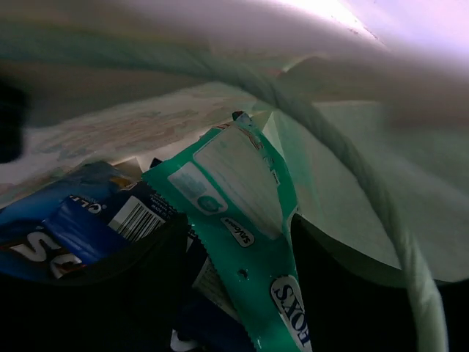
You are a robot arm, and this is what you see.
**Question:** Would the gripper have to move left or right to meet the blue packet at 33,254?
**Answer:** left

